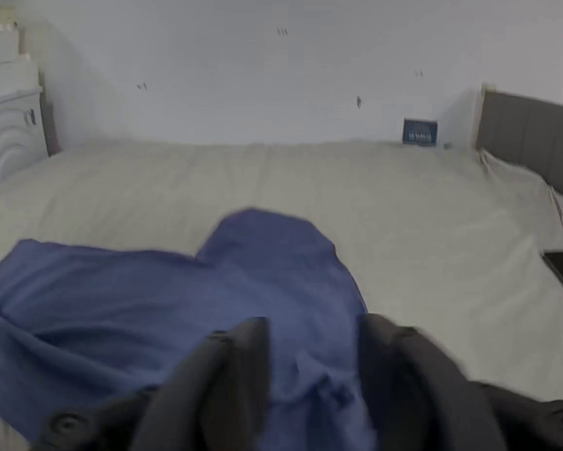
[request] Tell me the distance between the camera and the spot at x=148, y=343. I need it in mm. Just the number.
[reply] 284
[request] How much farther than the spot at x=132, y=230 is the spot at x=175, y=26 from the camera (mm)? Just the number.
[reply] 433
[request] Which is nearer to us in this shot, the spot at x=529, y=26 or the spot at x=328, y=230?
[reply] spot at x=328, y=230
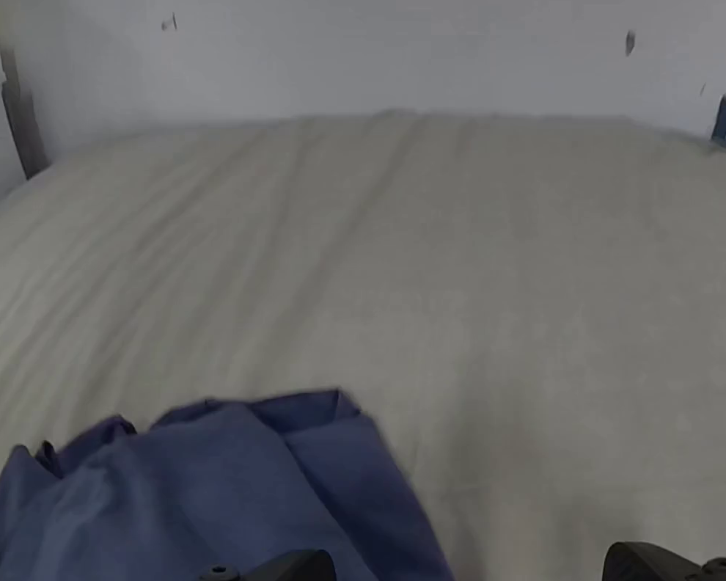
[request] Tell me the distance between the camera and the spot at x=402, y=52. I need it in mm. Just the number.
[reply] 749
[request] How much farther than the spot at x=628, y=576 is the spot at x=337, y=409 from the camera (mm)? Just the number.
[reply] 127
[request] Which is nearer to us in this shot, the spot at x=647, y=573 or the spot at x=568, y=21?
[reply] spot at x=647, y=573
